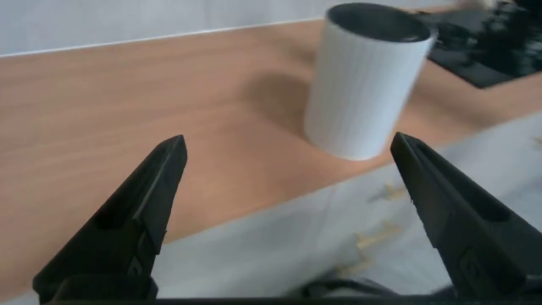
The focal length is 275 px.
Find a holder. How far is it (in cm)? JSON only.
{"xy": [364, 93], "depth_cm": 36.0}
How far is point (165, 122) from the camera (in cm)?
46.4
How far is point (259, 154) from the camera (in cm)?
43.1
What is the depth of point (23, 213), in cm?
32.9
